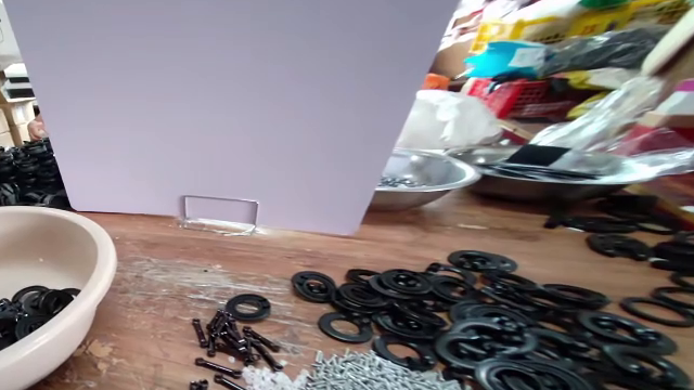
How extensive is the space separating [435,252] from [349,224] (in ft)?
0.480

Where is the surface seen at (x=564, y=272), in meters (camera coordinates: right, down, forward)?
(0.284, 0.163, 0.734)

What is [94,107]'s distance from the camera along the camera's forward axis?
50.1 centimetres

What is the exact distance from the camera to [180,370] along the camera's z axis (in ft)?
1.055

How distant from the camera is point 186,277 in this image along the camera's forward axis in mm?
494

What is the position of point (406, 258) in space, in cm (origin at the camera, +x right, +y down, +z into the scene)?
(9.4, 14.0, 69.3)

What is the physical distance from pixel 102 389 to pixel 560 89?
1821mm

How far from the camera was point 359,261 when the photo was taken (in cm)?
65.0

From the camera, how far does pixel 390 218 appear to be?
846mm

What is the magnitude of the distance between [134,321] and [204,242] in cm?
26.0

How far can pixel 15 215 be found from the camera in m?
0.340

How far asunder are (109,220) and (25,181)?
0.337 meters

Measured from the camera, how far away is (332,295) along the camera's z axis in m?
0.521

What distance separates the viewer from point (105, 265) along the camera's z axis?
29.1 cm

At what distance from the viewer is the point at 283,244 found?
25.92 inches

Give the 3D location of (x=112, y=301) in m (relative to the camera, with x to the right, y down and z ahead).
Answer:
(-0.290, 0.193, 0.395)
